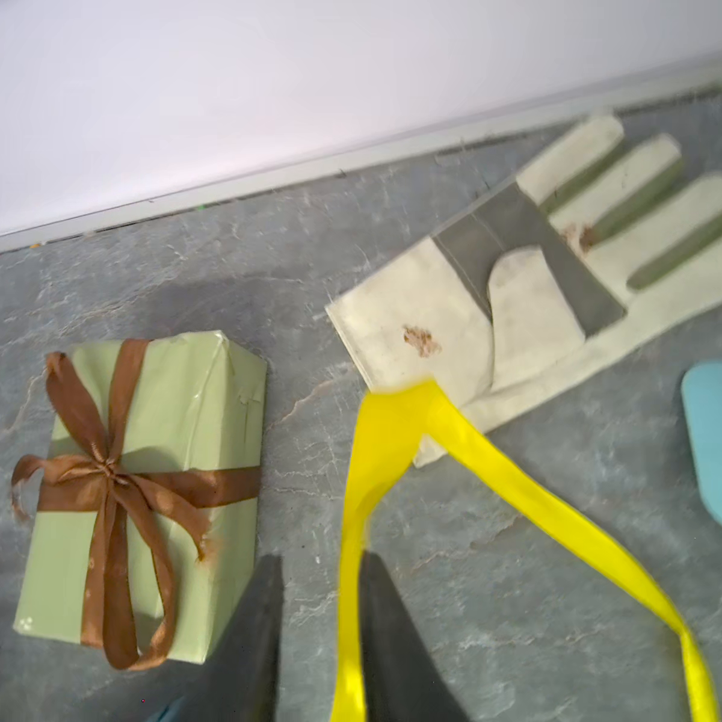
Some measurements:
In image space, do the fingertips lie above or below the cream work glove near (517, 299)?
Below.
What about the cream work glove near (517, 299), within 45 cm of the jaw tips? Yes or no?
Yes.
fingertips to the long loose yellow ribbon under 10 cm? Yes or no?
No.
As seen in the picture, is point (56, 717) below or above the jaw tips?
Below.
